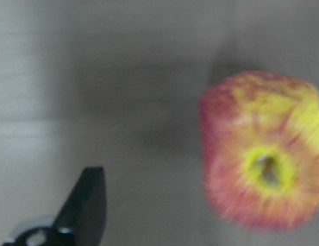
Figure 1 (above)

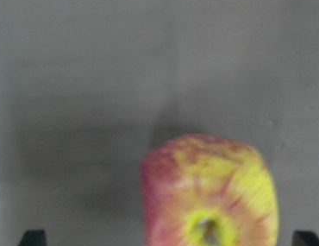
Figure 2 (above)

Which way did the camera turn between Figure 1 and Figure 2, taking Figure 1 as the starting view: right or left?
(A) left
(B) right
(B) right

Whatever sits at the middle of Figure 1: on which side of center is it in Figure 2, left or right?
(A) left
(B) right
(A) left

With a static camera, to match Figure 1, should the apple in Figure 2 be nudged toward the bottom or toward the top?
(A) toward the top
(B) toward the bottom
(A) toward the top

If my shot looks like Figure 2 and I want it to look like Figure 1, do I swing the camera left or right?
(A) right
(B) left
(B) left

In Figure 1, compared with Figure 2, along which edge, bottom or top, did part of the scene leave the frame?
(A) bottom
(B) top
(B) top

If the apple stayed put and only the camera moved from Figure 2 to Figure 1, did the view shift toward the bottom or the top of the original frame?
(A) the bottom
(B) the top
(A) the bottom

